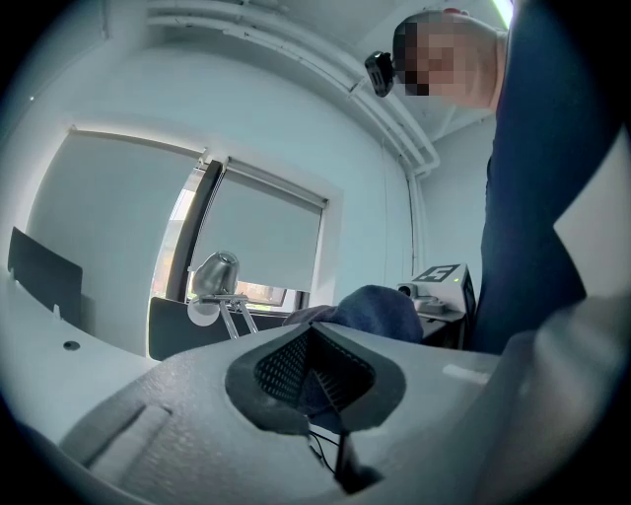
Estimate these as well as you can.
please estimate depth for the lamp near (217, 277)
Answer in millimetres.
Answer: roughly 155 mm
How far off is point (391, 277) from whoever took this picture (millimetres)?
Answer: roughly 1141 mm
Which is the far one, point (355, 121) or point (322, 124)?
Answer: point (355, 121)
Point (402, 132) is how far from the camera (millimetres)?
Answer: roughly 1197 mm
